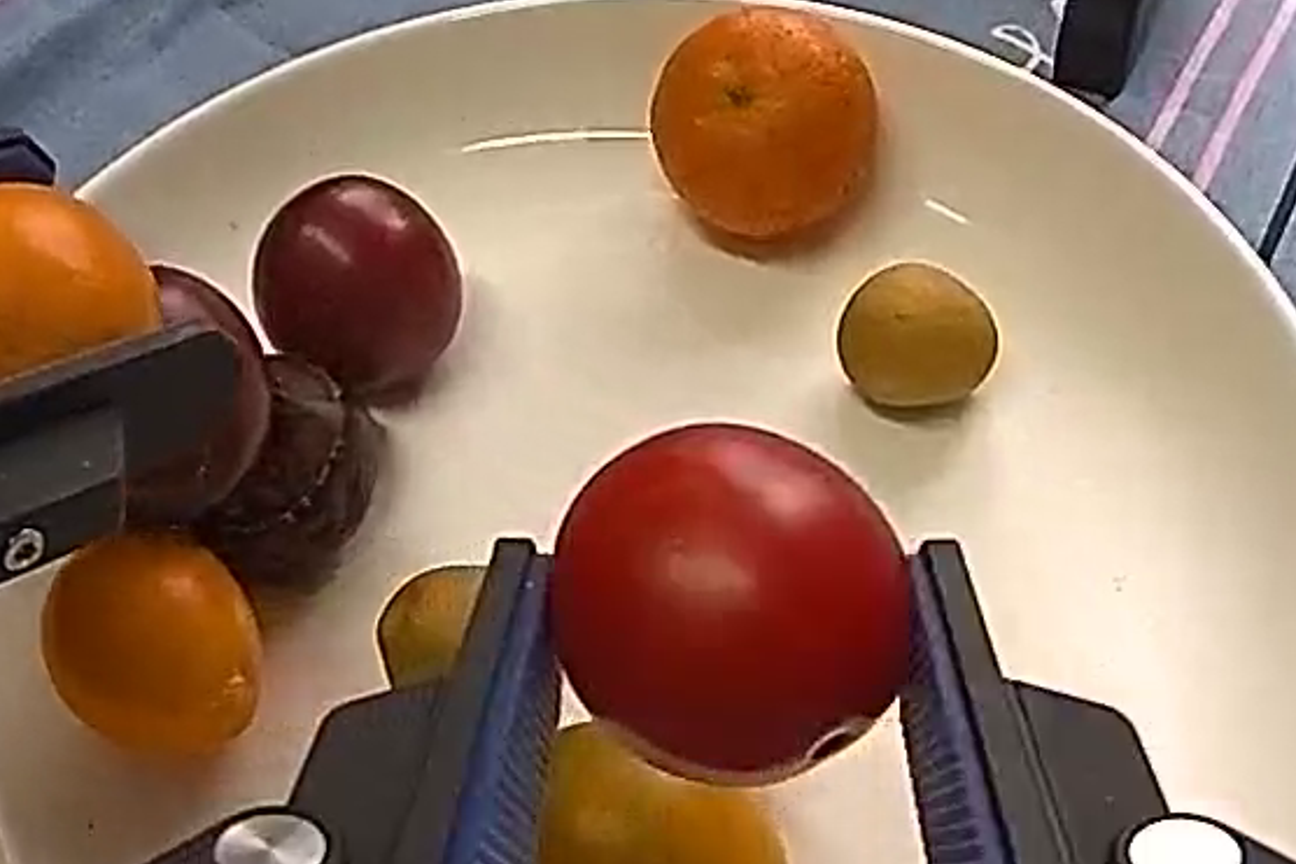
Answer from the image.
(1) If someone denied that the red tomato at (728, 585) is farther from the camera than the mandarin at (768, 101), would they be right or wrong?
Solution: right
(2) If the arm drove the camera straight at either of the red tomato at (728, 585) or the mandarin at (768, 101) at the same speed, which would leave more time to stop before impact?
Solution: the mandarin
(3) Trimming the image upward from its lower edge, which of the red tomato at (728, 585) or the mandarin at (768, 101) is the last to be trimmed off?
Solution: the mandarin
